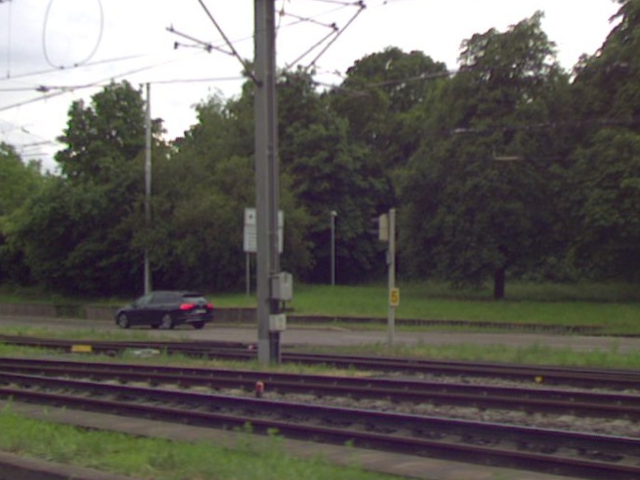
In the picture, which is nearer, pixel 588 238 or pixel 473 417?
pixel 473 417

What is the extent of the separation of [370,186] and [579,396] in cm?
4283

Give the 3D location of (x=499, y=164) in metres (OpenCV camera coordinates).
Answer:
(7.24, -2.96, 40.09)

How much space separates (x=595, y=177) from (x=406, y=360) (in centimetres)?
2065

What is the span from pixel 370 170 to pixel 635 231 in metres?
20.5

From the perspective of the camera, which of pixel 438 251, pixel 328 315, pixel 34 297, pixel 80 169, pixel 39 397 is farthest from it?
pixel 80 169

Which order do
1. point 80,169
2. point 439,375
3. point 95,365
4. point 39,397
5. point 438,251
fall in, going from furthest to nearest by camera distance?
point 80,169, point 438,251, point 95,365, point 439,375, point 39,397

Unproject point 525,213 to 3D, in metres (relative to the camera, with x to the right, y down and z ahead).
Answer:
(8.42, -1.04, 40.64)

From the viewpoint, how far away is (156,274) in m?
48.8

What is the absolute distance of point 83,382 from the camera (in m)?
16.6

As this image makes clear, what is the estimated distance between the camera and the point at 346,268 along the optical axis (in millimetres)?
55675

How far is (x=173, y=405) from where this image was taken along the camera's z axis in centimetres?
1314

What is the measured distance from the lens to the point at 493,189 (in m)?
39.8

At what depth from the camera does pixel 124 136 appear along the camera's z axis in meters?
61.9

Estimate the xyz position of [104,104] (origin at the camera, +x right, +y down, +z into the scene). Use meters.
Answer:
(-13.39, -8.18, 62.01)

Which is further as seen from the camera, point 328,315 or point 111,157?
point 111,157

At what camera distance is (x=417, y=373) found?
18.1m

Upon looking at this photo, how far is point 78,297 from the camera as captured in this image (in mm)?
51611

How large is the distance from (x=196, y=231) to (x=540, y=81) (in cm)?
1650

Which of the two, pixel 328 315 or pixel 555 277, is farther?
pixel 555 277

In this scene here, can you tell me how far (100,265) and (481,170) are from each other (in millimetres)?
19792

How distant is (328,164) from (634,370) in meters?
37.7

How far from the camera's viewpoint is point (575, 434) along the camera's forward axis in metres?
9.41
